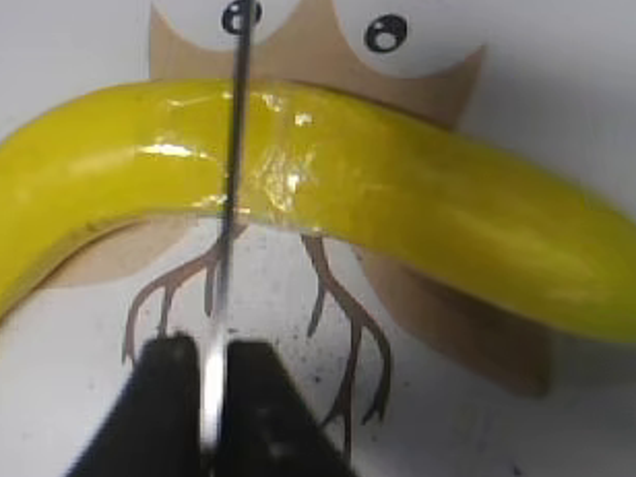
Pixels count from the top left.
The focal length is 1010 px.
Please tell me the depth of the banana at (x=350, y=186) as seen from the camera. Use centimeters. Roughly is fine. ~23 centimeters.
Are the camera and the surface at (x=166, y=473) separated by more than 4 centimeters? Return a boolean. True
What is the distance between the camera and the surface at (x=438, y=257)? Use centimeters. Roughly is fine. ~23 centimeters.
